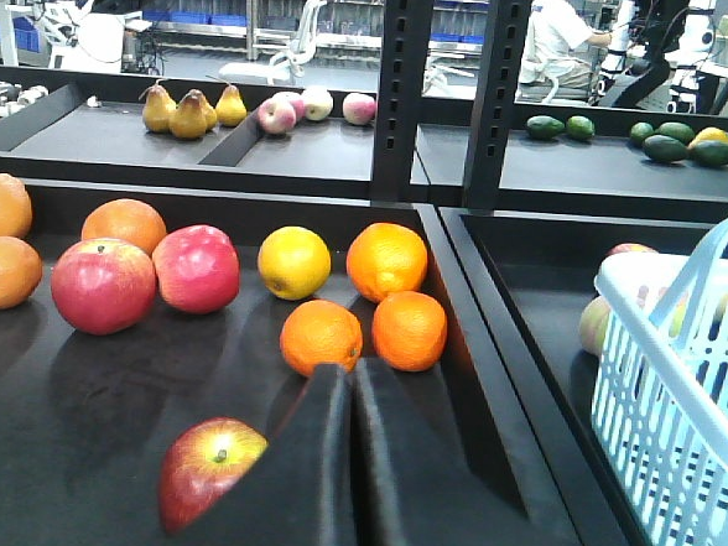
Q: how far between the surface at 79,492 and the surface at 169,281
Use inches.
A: 9.1 inches
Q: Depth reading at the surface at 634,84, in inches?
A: 99.1 inches
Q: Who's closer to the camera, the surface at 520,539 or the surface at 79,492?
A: the surface at 520,539
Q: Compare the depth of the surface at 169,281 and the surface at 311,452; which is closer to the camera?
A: the surface at 311,452
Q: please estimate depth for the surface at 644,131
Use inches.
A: 60.2 inches
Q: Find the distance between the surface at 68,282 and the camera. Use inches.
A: 22.5 inches
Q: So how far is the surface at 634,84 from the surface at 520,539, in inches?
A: 110.0 inches
